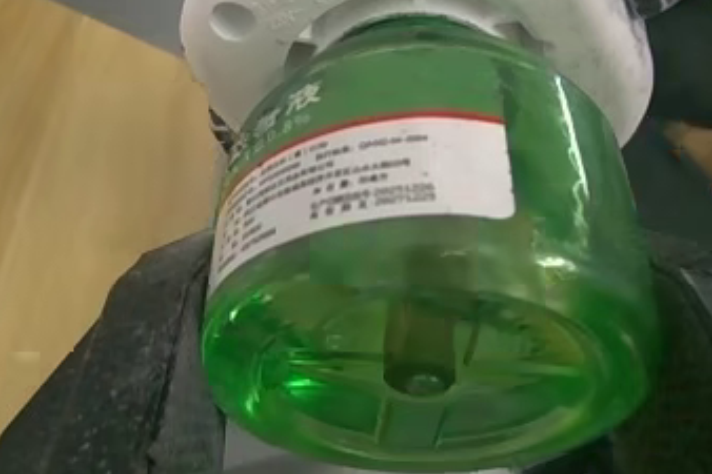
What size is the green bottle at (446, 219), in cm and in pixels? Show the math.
True size ≈ 4.4 cm
Opposite edges: (412, 470), (472, 29)
Apparent size = √((472 - 412)² + (470 - 29)²) = 445 px
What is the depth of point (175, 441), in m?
0.065
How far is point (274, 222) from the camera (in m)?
0.069
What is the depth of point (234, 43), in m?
0.092
